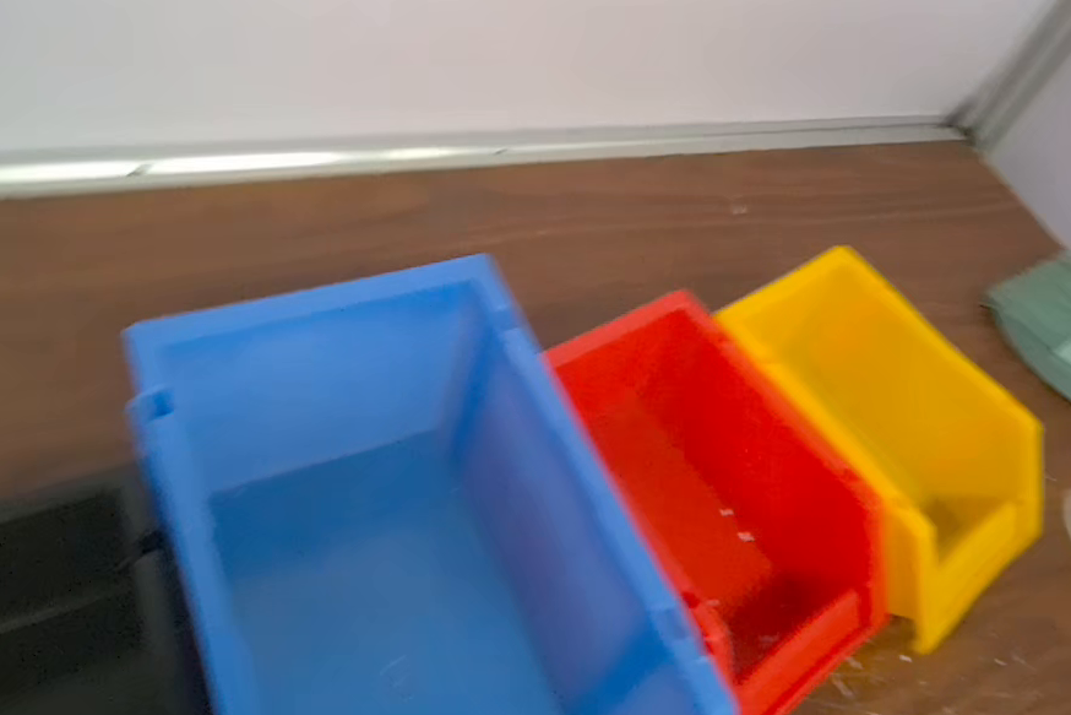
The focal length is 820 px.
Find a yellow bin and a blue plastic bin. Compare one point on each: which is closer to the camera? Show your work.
Yellow bin: at (903, 402), depth ≈ 49.1 cm
Blue plastic bin: at (471, 694), depth ≈ 36.6 cm
Depths: 36.6 < 49.1
Answer: blue plastic bin
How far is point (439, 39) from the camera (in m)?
0.566
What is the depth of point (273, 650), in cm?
36.1
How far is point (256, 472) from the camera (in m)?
0.403
